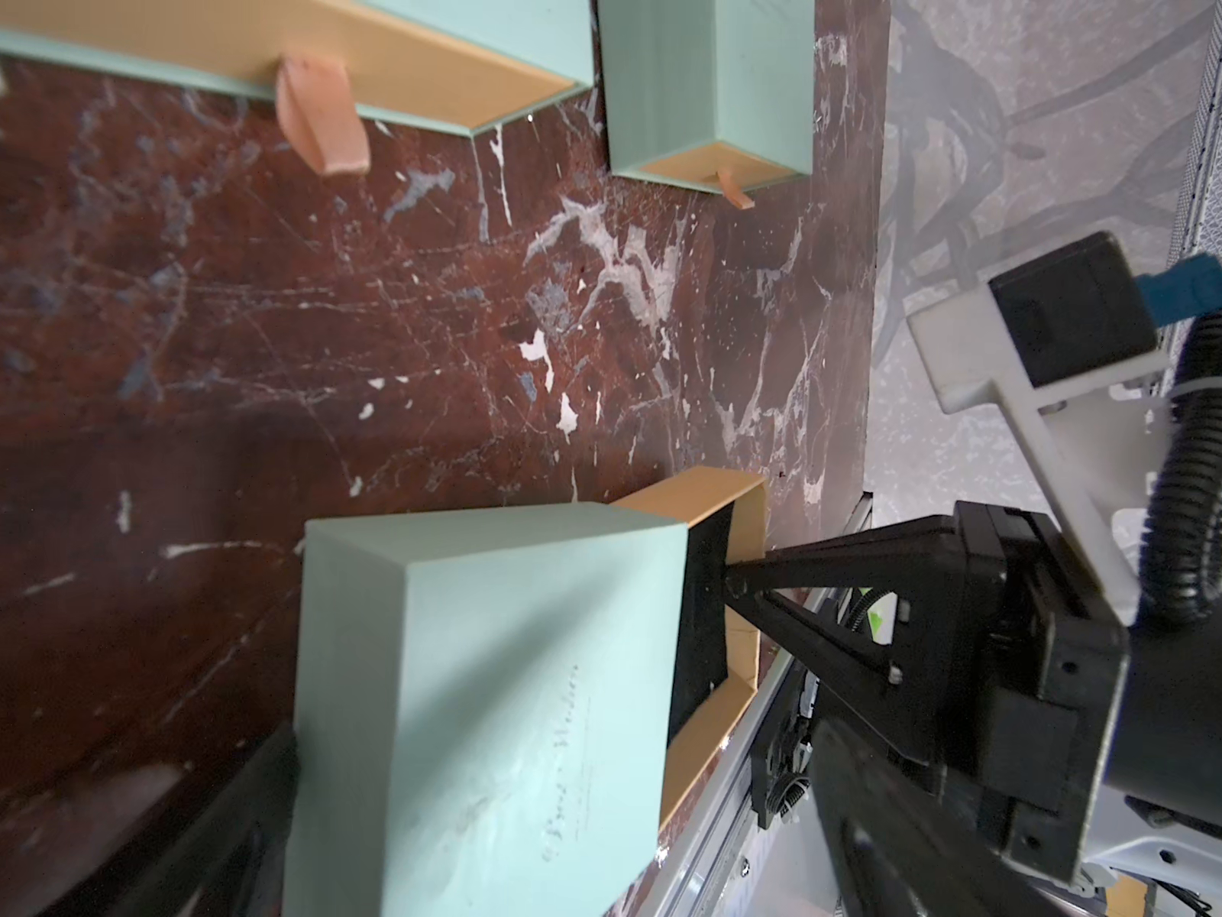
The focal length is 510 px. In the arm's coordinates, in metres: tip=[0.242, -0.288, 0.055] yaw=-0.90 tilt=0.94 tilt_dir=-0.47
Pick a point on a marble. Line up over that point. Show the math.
Marble: pixel (161, 348)
Spot straight below the gripper: (534, 737)
Gap right in the image ≈ -0.043 m
Gap up in the image ≈ 0.068 m
Image right, in the arm's axes = (cos(yaw), sin(yaw)) = (cos(-0.90), sin(-0.90)) = (0.622, -0.783)
Image up, in the arm's axes = (-sin(yaw), cos(yaw)) = (0.783, 0.622)
Move = gap right × image right + gap up × image up = -0.043 × (0.622, -0.783) + 0.068 × (0.783, 0.622) = (0.026, 0.076) m
Target = tip + move = (0.242, -0.288) + (0.026, 0.076) = (0.268, -0.212) m
Distance to move = √(0.026² + 0.076²) = 0.080 m
Lined up already (within 0.02 m)? 0.080 ≥ 0.02, so no
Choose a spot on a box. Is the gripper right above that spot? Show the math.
Box: pixel (706, 65)
Spot straight below the gripper: (534, 737)
Gap right in the image ≈ 0.073 m
Gap up in the image ≈ 0.141 m
Image right, in the arm's axes = (cos(yaw), sin(yaw)) = (cos(-0.90), sin(-0.90)) = (0.622, -0.783)
Image up, in the arm's axes = (-sin(yaw), cos(yaw)) = (0.783, 0.622)
Move = gap right × image right + gap up × image up = 0.073 × (0.622, -0.783) + 0.141 × (0.783, 0.622) = (0.156, 0.031) m
Target = tip + move = (0.242, -0.288) + (0.156, 0.031) = (0.398, -0.257) m
Distance to move = √(0.156² + 0.031²) = 0.159 m
Lined up (within 0.02 m)? 0.159 ≥ 0.02, so no
